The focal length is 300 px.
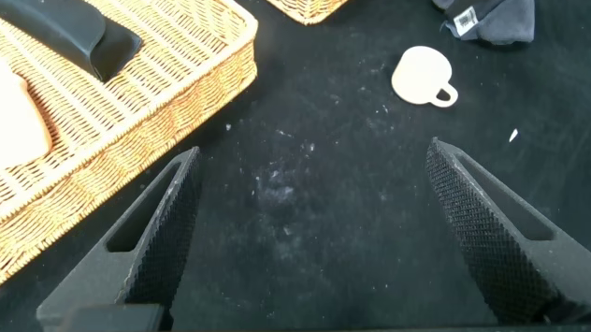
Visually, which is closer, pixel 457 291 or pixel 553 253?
pixel 553 253

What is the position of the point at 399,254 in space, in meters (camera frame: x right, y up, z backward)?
(0.095, -0.081, -0.278)

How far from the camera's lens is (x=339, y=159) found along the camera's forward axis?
314 millimetres

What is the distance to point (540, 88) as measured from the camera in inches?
14.87

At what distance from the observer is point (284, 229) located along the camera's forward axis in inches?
10.98

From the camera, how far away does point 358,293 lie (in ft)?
0.856

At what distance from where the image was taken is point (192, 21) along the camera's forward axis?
1.204ft

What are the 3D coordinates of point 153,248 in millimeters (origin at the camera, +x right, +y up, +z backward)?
(-35, -20, -73)

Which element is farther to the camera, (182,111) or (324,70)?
(324,70)

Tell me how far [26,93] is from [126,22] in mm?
139

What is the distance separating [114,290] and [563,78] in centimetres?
52.0

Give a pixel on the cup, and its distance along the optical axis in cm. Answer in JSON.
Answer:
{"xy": [420, 74], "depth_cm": 32.8}

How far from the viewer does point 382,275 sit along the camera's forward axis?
26.9 cm

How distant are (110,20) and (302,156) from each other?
0.258 meters

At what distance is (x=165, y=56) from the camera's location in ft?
1.128

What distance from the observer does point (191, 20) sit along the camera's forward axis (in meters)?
0.367

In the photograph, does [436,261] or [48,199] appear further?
[436,261]

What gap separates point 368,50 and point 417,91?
8.8 cm
